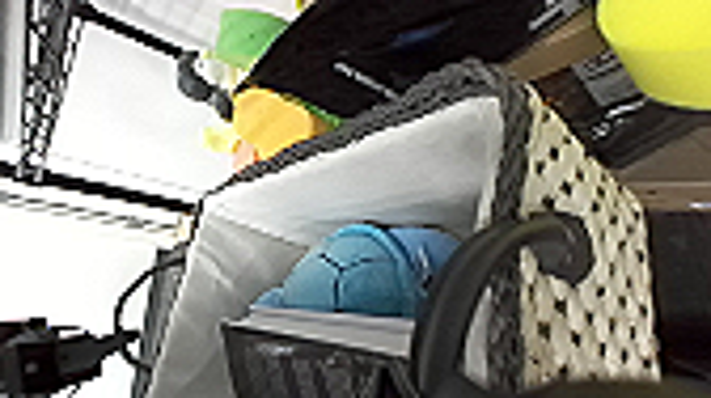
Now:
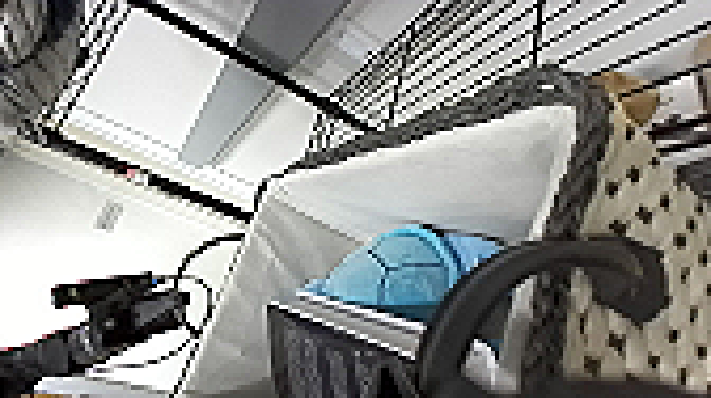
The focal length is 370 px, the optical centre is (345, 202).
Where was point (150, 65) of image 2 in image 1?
out of view
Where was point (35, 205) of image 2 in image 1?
out of view
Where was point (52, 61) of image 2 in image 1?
out of view
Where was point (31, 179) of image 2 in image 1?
out of view
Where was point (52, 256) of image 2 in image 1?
out of view
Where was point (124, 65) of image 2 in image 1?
out of view
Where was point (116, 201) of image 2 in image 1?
out of view
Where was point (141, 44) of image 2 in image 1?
out of view
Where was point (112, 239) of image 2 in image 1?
out of view
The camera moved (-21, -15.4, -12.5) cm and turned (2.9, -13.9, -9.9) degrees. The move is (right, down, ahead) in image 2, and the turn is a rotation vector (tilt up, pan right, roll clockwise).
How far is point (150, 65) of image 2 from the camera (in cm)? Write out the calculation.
Match in image 1: out of view, so can't triangulate
Depth ≈ 102.7 cm
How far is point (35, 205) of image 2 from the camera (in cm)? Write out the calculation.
Match in image 1: out of view, so can't triangulate
Depth ≈ 261.7 cm
